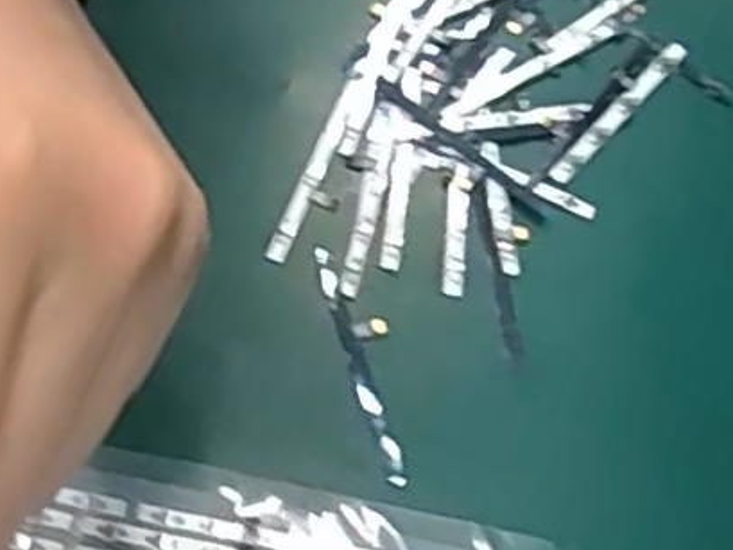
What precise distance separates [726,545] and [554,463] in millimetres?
43

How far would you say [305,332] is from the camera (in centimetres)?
29.5

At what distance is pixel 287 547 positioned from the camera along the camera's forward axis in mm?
273

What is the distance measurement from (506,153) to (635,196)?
3.6 cm

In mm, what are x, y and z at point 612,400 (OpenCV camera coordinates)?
(61, 31, 293)

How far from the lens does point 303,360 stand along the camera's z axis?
0.959 ft

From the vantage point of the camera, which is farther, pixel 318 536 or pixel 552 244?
pixel 552 244

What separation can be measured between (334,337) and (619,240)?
0.266 ft

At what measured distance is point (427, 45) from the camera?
0.33 meters

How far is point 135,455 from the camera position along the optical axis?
0.28 metres

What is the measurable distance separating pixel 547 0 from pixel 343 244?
0.10 metres

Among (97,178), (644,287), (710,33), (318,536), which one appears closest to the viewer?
(97,178)

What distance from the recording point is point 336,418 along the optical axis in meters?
0.29

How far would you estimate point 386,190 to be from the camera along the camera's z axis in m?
0.31

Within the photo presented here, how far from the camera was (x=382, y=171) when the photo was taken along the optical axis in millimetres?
312

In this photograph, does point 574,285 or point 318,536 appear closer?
point 318,536

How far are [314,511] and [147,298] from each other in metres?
0.12

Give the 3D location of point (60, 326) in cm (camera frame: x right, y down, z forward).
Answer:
(-3.8, 0.6, 14.2)

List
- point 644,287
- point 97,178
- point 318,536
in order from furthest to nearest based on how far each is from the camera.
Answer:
point 644,287
point 318,536
point 97,178

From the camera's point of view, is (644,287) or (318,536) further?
(644,287)

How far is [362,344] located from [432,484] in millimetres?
38

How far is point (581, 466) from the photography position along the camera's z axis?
28.6 cm

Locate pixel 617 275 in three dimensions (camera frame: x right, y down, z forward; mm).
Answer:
(66, -1, 306)
